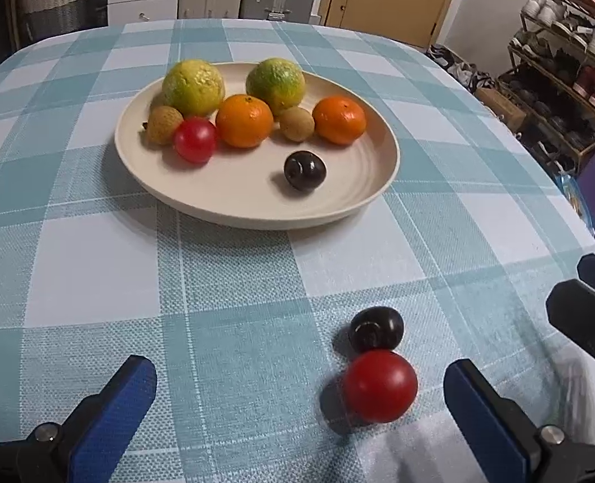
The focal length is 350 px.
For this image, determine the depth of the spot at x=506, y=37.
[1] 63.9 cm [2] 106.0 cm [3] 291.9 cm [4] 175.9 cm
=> 4
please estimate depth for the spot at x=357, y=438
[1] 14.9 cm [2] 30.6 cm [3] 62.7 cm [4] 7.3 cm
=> 1
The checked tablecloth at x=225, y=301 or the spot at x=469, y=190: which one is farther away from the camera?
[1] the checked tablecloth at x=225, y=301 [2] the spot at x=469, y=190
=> 2
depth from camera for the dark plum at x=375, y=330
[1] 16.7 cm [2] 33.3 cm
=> 1
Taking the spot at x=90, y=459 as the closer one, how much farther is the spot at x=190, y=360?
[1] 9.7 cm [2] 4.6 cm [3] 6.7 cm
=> 1
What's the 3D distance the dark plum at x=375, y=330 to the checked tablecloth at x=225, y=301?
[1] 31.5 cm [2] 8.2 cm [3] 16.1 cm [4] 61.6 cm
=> 2
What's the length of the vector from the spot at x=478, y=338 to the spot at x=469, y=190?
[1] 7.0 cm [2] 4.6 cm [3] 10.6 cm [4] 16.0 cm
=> 4
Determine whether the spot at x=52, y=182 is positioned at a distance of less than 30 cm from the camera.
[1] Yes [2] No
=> 1
